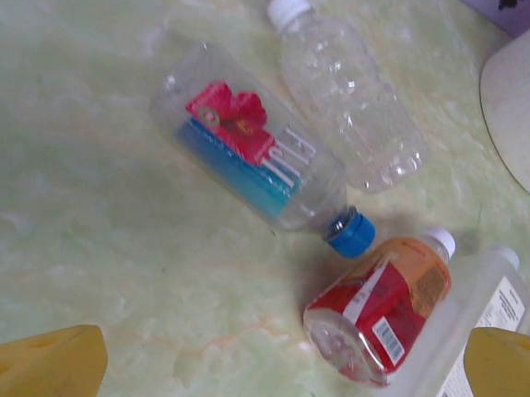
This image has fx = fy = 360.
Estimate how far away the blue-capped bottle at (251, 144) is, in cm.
22.1
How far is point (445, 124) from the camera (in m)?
0.390
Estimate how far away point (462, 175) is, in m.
0.382
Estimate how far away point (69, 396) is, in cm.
7.8
